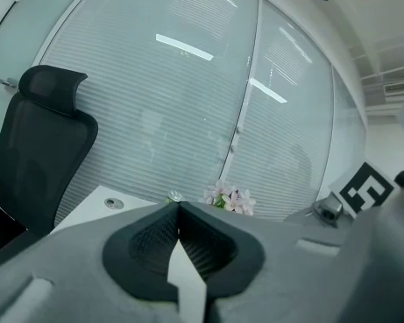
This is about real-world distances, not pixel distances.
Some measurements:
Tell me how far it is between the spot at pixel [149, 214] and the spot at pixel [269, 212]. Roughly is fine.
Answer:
980 mm.
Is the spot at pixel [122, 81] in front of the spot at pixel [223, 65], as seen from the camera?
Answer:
Yes.
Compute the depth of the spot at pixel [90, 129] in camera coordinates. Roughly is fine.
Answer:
339 mm.
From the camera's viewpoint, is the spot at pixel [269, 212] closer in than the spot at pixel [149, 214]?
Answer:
No.
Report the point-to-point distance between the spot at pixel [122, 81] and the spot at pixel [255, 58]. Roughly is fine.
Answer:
726 mm.
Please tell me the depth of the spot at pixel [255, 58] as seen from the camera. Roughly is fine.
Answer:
612 mm.
